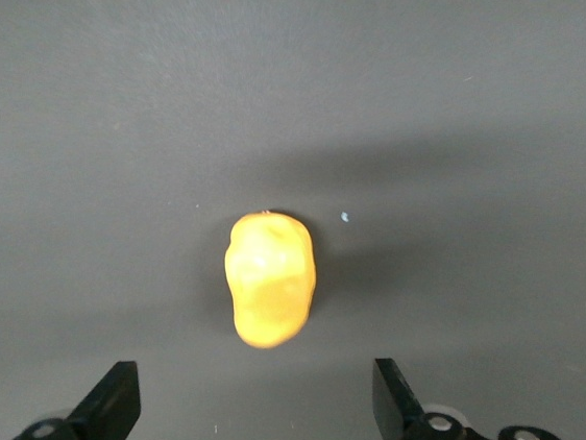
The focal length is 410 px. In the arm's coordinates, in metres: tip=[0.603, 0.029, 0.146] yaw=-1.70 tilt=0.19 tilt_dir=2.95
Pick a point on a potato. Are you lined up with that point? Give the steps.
Potato: at (270, 279)
Going straight down, the gripper lands at: (267, 294)
Gap right in the picture ≈ 0.002 m
Gap up in the picture ≈ 0.009 m
Picture right, in the arm's axes = (cos(yaw), sin(yaw)) = (cos(-1.70), sin(-1.70)) = (-0.129, -0.992)
Picture up, in the arm's axes = (-sin(yaw), cos(yaw)) = (0.992, -0.129)
Move = gap right × picture right + gap up × picture up = 0.002 × (-0.129, -0.992) + 0.009 × (0.992, -0.129) = (0.009, -0.003) m
Target = tip + move = (0.603, 0.029) + (0.009, -0.003) = (0.612, 0.026) m
Distance to move = √(0.009² + (-0.003)²) = 0.009 m
Lined up (within 0.02 m)? 0.009 < 0.02, so yes
